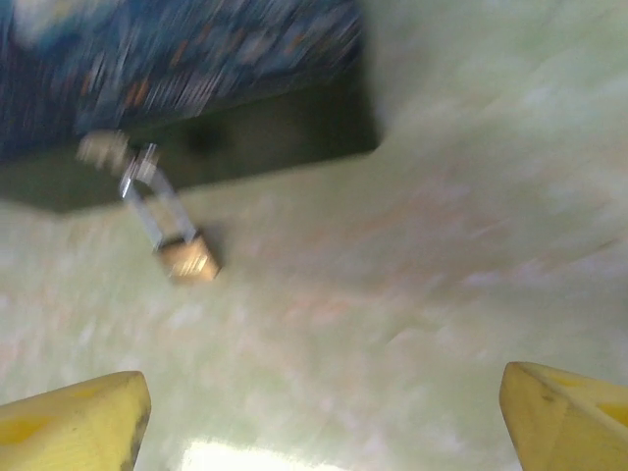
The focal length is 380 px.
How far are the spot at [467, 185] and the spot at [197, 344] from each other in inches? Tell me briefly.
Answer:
Close to 6.9 inches.
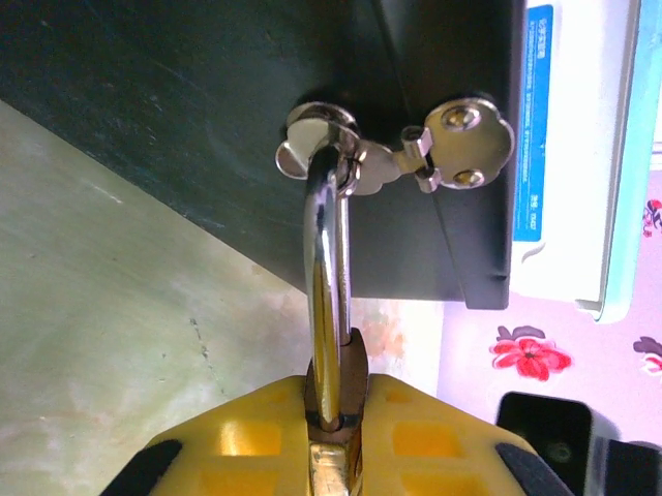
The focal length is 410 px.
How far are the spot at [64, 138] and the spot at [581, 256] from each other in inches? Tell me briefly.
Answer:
Close to 13.9 inches.
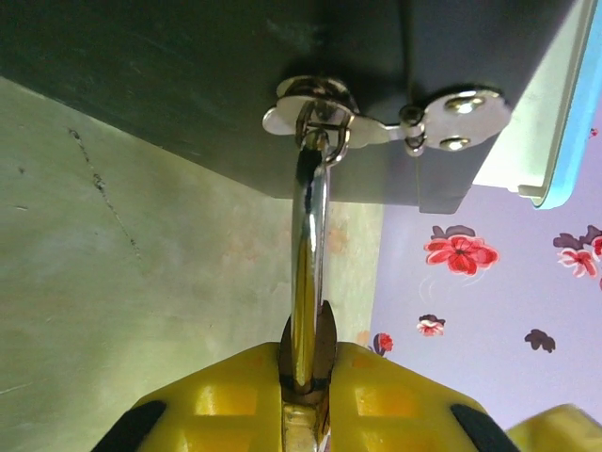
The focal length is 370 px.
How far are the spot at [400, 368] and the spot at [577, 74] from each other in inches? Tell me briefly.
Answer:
Close to 11.1 inches.
